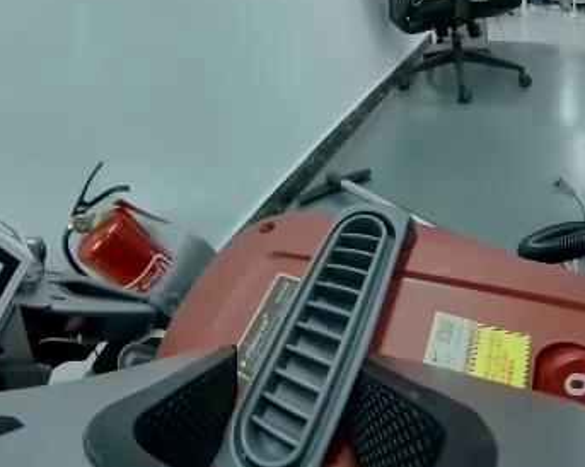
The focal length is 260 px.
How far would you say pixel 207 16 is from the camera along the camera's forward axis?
49.8 centimetres

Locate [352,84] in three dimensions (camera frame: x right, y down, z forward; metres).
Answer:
(0.257, -0.636, 0.991)

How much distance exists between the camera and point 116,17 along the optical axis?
36.5 centimetres

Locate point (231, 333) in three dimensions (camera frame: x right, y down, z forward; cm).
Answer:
(-3.5, 5.8, 14.2)

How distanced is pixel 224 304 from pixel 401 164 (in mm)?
859

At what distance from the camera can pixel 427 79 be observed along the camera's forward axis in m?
1.221

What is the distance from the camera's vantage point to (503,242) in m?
0.532

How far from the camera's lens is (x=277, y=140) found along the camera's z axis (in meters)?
0.780

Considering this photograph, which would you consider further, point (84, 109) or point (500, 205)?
point (500, 205)

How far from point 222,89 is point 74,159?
15.30 inches

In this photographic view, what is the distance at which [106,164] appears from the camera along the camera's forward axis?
1.482ft

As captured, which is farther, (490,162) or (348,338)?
(490,162)

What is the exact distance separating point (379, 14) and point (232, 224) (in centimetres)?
127.0

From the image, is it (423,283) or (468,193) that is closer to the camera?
(423,283)

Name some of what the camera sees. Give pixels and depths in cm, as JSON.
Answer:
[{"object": "ribbed grey handle", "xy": [312, 346], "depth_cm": 9.7}]

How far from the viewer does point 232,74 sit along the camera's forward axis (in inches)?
23.76

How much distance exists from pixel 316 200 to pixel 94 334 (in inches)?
29.43

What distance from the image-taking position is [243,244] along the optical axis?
179mm
